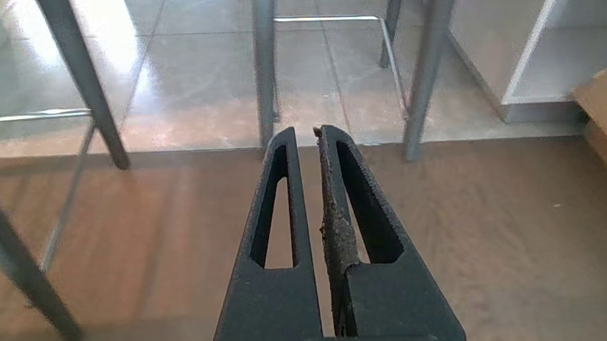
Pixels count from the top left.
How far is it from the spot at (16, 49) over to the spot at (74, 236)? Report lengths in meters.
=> 0.846 m
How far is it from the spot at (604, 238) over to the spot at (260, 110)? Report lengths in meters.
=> 0.745 m
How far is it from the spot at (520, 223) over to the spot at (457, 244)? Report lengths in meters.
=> 0.156 m
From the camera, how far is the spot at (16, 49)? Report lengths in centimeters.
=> 131.0 cm
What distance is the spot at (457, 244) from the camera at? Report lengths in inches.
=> 33.9 in
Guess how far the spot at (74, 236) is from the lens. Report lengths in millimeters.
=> 841 mm
